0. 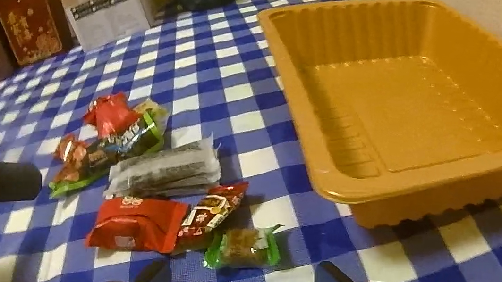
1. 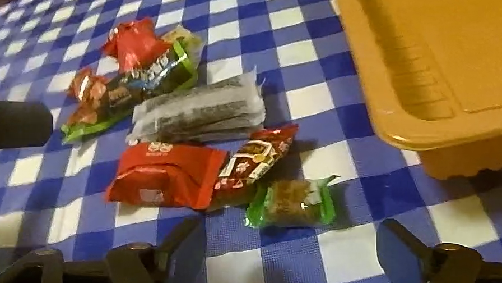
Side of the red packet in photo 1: left.
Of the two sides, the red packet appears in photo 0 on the left.
